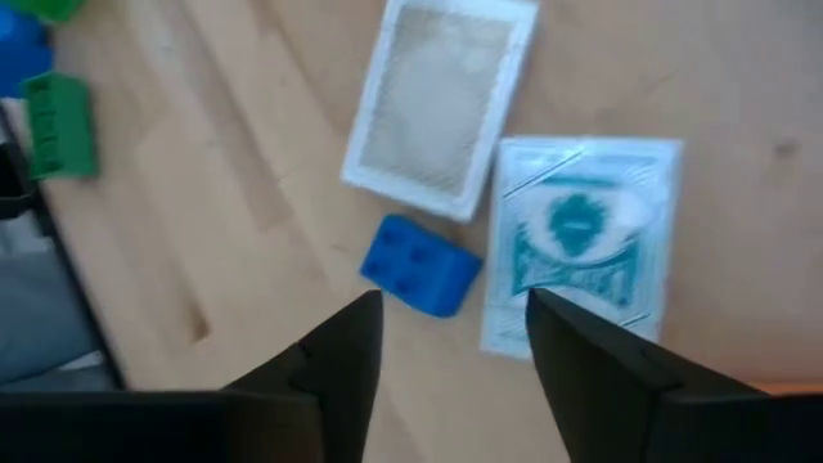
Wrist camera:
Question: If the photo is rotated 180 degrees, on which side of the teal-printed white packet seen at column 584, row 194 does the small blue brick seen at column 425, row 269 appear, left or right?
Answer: right

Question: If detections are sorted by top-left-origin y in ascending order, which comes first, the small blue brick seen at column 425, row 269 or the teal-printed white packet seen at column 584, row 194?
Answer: the teal-printed white packet

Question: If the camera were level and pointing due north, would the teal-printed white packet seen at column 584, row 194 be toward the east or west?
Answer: east

